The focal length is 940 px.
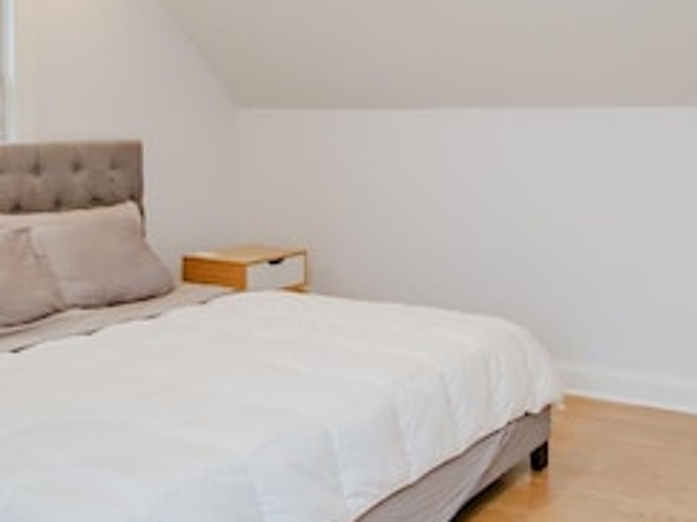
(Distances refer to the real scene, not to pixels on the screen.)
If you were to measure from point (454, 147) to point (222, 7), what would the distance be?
133 centimetres

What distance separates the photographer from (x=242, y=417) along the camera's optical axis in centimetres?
233

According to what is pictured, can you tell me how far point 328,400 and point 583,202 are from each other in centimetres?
218

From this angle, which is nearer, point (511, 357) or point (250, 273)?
point (511, 357)

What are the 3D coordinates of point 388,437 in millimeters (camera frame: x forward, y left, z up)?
(2511, -108, -444)

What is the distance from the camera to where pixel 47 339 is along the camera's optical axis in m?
3.13

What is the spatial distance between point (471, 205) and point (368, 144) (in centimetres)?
67

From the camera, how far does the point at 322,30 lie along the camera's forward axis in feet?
14.4

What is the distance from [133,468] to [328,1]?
9.01ft

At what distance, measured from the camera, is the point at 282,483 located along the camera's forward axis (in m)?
2.17

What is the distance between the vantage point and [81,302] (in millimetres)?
3619

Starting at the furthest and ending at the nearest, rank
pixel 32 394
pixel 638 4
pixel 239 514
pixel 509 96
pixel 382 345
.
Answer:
pixel 509 96 > pixel 638 4 > pixel 382 345 > pixel 32 394 > pixel 239 514

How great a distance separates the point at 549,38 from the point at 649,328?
134 centimetres

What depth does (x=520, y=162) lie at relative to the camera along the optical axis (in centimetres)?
440

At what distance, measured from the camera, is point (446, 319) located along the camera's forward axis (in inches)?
129

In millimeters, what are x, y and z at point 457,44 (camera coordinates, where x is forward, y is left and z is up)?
(4113, -490, 973)

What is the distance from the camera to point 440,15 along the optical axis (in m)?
3.99

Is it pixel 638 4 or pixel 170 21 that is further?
pixel 170 21

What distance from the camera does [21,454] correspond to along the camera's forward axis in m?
2.07

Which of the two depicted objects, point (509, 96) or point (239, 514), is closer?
point (239, 514)

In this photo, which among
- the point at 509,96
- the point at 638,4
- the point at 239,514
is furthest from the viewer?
the point at 509,96

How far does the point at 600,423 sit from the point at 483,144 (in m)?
1.39

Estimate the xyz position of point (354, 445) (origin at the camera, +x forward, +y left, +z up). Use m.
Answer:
(2.39, -0.02, -0.44)
